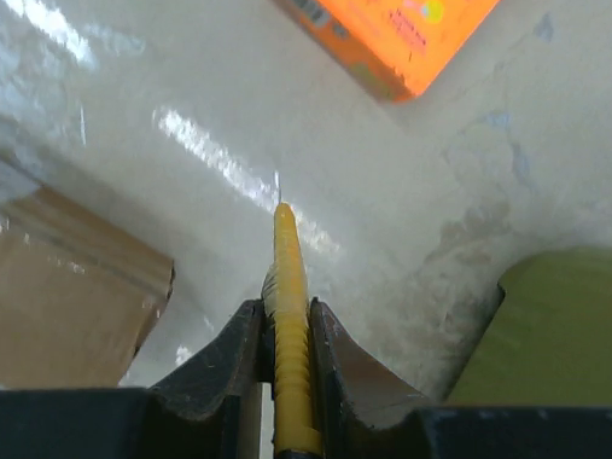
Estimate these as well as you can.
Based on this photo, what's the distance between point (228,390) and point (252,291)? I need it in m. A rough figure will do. That's roughly 0.23 metres.
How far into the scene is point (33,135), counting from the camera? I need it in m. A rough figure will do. It's 0.26 metres away.
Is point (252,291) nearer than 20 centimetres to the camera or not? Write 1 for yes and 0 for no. 0
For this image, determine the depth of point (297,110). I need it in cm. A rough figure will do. Looks like 29 centimetres.
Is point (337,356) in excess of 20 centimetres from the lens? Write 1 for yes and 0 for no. 0
